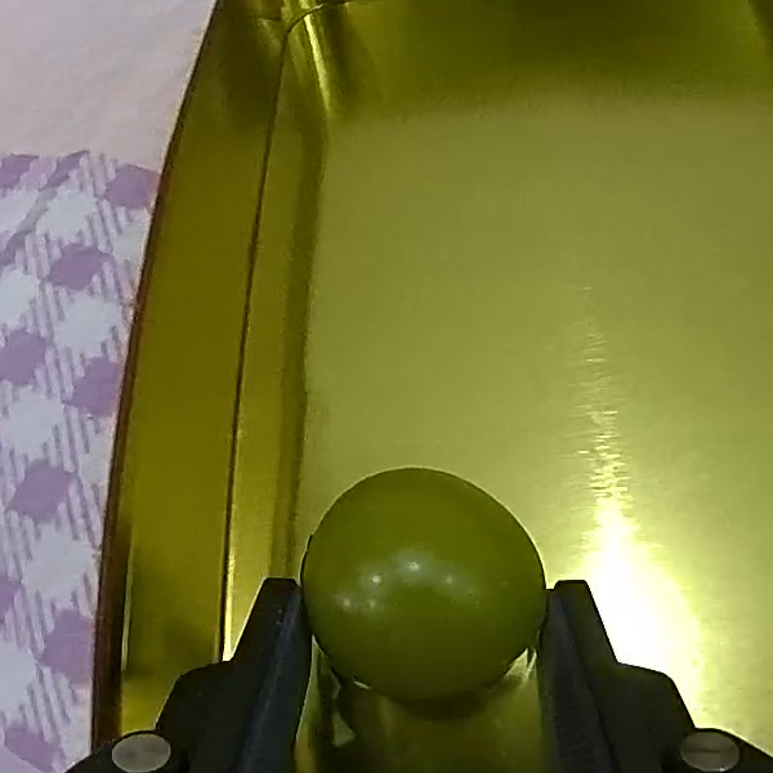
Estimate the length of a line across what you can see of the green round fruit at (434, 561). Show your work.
Actual size ≈ 3.3 cm
Opposite edges: (382, 696), (466, 481)
Size in the image = √((466 − 382)² + (696 − 481)²) = 231 px
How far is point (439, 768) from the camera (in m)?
0.12
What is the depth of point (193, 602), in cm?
12.5
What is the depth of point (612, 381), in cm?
15.3
